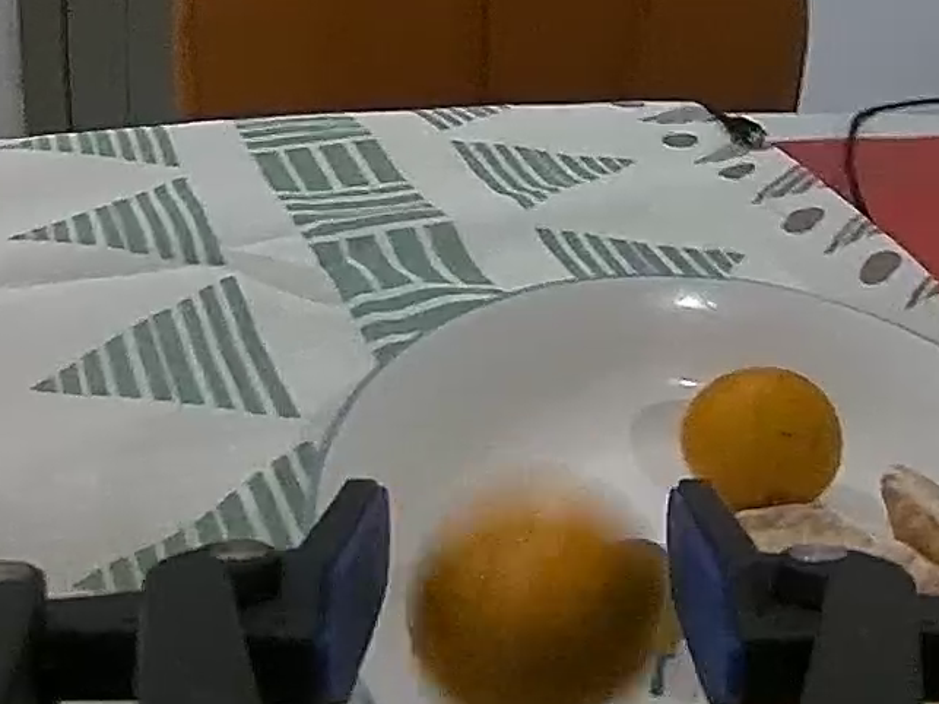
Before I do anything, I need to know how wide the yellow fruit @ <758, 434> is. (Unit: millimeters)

42 mm.

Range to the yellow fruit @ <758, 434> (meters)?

0.27 m.

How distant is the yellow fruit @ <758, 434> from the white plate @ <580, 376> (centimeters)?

6 cm.

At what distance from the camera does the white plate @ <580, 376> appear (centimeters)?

30 cm.

